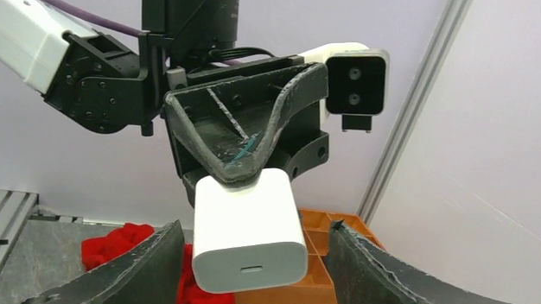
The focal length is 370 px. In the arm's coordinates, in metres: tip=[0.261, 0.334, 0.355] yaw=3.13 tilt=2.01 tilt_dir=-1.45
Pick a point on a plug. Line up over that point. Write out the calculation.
Plug: at (248, 230)
Going straight down, the gripper lands at: (256, 228)
Error right in the picture ≈ -0.005 m
Error up in the picture ≈ -0.013 m
Picture right, in the arm's axes = (cos(yaw), sin(yaw)) = (cos(3.13), sin(3.13)) = (-1.000, 0.012)
Picture up, in the arm's axes = (-sin(yaw), cos(yaw)) = (-0.012, -1.000)
Move = error right × picture right + error up × picture up = -0.005 × (-1.000, 0.012) + (-0.013) × (-0.012, -1.000) = (0.005, 0.013) m
New position = tip + move = (0.261, 0.334) + (0.005, 0.013) = (0.266, 0.347) m
Distance to move = √(0.005² + 0.013²) = 0.014 m
Lined up already (within 0.02 m)? 0.014 < 0.02, so yes
